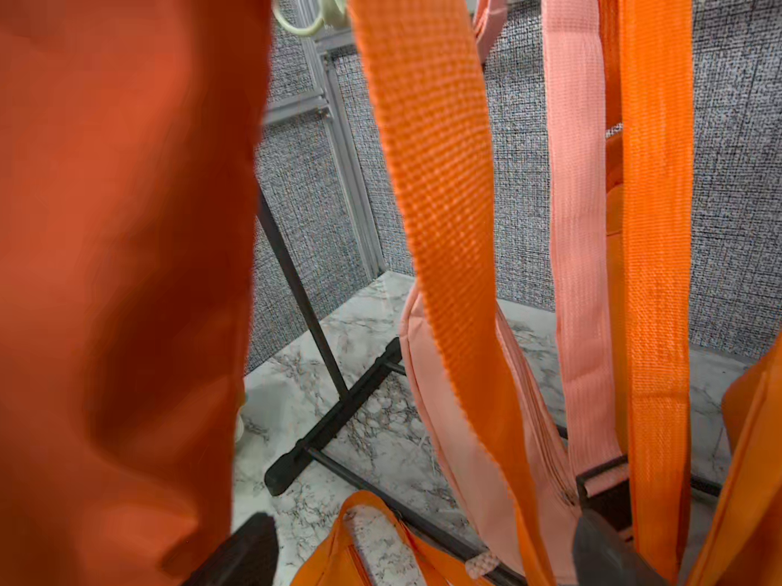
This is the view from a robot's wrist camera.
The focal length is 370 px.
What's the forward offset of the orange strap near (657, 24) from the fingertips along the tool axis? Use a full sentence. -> Only counting the approach direction, the orange strap near (657, 24) is forward of the fingertip plane by 0.128 m.
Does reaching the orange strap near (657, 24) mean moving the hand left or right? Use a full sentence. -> The side of the gripper that the orange strap near (657, 24) is on is the right.
